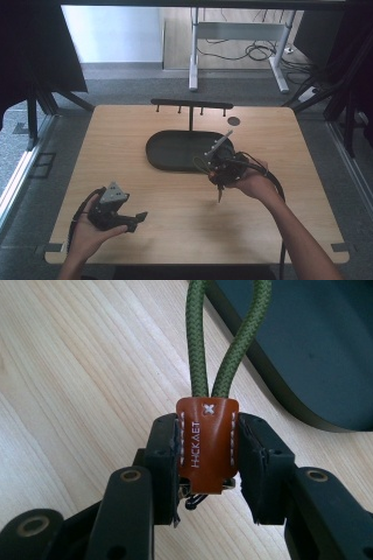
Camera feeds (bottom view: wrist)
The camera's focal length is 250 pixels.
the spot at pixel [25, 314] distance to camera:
22.0 cm.
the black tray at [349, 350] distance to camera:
23.3 cm.
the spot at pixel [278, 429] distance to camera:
22.2 cm.
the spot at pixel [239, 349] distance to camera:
9.4 cm.
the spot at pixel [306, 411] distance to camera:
20.2 cm.
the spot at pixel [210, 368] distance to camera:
22.4 cm.
